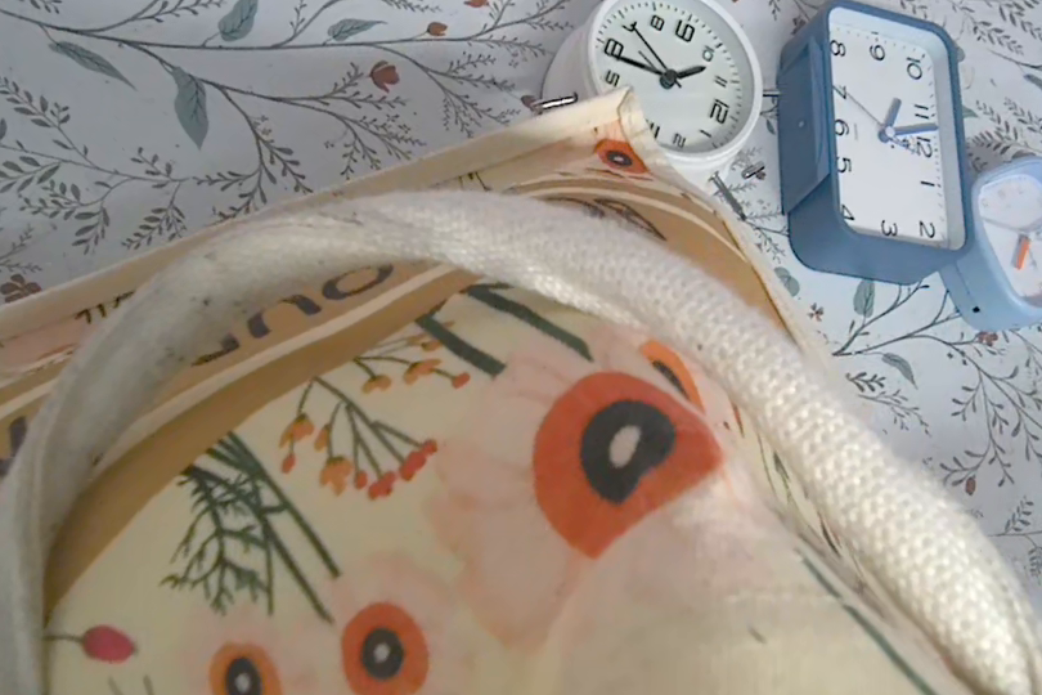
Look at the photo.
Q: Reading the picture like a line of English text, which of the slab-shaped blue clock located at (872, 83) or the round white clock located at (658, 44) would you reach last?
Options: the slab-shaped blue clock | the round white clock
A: the slab-shaped blue clock
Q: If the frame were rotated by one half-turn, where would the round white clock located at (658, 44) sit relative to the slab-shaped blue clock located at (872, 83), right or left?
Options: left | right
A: right
